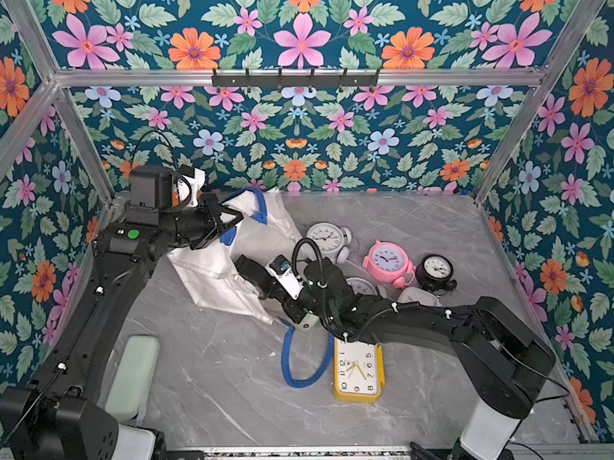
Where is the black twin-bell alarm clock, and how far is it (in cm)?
(432, 273), 100.7 cm
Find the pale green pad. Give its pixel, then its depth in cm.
(133, 380), 84.7 cm
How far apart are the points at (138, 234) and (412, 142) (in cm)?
87.0
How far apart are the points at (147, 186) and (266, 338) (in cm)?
51.9
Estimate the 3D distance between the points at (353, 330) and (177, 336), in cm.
46.7
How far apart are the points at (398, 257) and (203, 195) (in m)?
0.615
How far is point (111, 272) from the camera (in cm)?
49.9
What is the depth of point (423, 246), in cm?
112.0
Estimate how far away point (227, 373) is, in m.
0.889
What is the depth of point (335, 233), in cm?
108.1
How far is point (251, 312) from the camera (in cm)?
81.1
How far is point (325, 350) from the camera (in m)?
0.909
